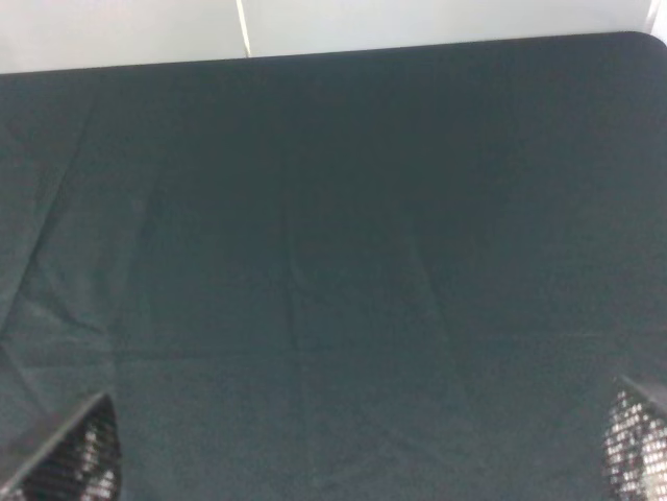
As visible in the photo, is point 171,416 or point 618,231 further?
point 618,231

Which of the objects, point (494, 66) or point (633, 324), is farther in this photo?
point (494, 66)

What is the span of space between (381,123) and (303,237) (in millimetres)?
154

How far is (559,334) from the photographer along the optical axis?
1.388ft

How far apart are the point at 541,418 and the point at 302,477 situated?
14.9 cm

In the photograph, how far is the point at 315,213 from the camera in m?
0.512

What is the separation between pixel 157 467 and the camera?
382 mm

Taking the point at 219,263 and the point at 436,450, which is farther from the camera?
the point at 219,263

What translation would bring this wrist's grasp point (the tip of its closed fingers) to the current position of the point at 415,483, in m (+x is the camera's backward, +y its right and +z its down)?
(-0.246, 0.044, 0.101)

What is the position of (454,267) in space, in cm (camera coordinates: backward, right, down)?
(-46.5, 9.2, 0.9)

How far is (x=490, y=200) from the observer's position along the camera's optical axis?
0.507m

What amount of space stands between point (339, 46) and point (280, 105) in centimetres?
11.0

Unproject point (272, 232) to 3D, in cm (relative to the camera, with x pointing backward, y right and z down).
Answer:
(-50.1, -4.7, -1.8)

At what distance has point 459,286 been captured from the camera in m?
0.454

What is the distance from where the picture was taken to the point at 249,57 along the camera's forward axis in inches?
26.51

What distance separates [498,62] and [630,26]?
148 mm

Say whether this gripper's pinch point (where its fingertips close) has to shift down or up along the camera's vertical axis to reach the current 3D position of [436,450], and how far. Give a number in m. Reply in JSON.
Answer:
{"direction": "down", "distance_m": 0.086}

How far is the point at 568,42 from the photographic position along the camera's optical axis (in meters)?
0.649

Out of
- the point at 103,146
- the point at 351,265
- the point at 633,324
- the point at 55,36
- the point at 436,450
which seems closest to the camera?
the point at 436,450

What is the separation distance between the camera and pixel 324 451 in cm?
38.2

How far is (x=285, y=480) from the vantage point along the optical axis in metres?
0.372

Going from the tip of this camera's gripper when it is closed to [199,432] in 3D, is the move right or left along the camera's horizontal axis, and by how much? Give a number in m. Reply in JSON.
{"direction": "left", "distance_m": 0.087}

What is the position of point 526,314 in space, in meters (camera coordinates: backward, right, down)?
(-0.435, 0.135, 0.041)

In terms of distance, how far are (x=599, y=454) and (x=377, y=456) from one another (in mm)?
129

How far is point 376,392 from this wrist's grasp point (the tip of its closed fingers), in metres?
0.291

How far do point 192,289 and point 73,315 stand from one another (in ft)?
0.282

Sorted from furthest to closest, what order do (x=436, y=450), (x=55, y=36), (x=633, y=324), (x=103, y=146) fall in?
(x=55, y=36)
(x=103, y=146)
(x=633, y=324)
(x=436, y=450)
